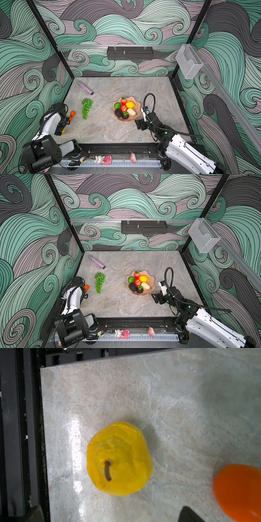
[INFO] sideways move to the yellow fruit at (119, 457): 0.007 metres to the right
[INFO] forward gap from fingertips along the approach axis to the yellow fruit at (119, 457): 0.023 metres
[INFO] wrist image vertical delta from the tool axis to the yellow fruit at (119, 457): 0.021 metres up
